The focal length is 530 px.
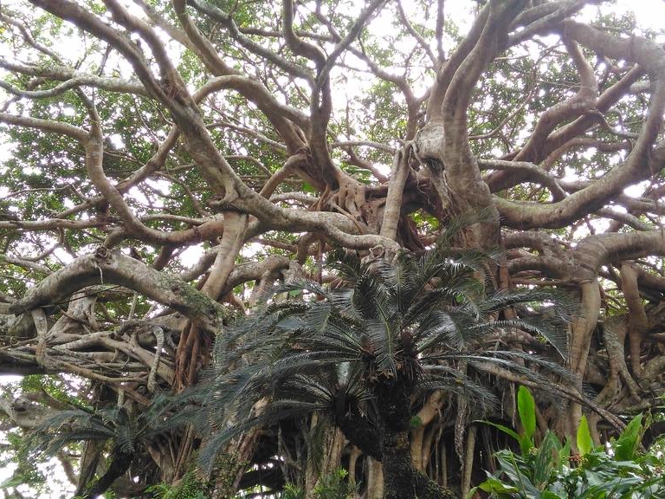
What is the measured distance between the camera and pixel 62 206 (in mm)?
8343

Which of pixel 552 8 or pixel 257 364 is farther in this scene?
pixel 552 8

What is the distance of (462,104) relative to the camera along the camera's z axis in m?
5.28

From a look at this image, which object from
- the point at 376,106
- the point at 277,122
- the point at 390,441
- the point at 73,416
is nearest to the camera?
the point at 390,441

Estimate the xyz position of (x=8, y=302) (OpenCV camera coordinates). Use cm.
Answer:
(-417, 69, 700)

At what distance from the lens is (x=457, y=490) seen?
19.1ft

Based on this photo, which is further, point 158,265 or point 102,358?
point 158,265

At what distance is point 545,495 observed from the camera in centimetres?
203

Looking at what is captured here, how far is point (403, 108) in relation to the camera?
9.38 meters

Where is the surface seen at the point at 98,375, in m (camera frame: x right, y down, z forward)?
(-2.58, 1.39, 5.96)

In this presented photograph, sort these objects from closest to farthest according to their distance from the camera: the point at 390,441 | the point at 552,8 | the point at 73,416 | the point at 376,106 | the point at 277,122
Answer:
the point at 390,441 < the point at 552,8 < the point at 73,416 < the point at 277,122 < the point at 376,106

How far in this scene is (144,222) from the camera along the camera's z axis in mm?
7511

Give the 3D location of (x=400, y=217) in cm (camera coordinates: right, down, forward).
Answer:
(99, -46, 760)

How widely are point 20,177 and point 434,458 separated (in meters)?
6.85

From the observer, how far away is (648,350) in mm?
6845

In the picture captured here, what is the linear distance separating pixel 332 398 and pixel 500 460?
189cm

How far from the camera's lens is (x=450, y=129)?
18.1 ft

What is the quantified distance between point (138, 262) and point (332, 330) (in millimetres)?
3116

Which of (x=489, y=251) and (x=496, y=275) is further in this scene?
(x=496, y=275)

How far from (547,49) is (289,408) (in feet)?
18.9

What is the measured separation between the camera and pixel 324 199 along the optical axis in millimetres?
7692

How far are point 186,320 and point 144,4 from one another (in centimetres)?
373

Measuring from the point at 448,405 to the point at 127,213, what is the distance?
13.9 feet
